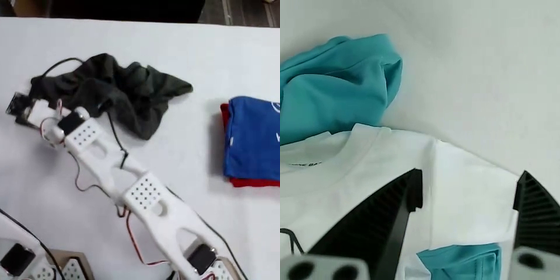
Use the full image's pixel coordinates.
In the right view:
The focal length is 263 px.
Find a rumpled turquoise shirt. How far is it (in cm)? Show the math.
Pixel: (324, 88)
Opposite edges: (314, 48), (331, 133)
Apparent size = √((331 - 314)² + (133 - 48)²) = 87 px
Physical size ≈ 6.7 cm
Distance from the camera = focal length × physical size / apparent size = 263 × 6.7 / 87 = 20.3 cm
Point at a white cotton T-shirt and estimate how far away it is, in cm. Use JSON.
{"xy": [335, 174], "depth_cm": 19.3}
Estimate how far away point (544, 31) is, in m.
0.230
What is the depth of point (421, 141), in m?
0.224
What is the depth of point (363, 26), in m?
0.238
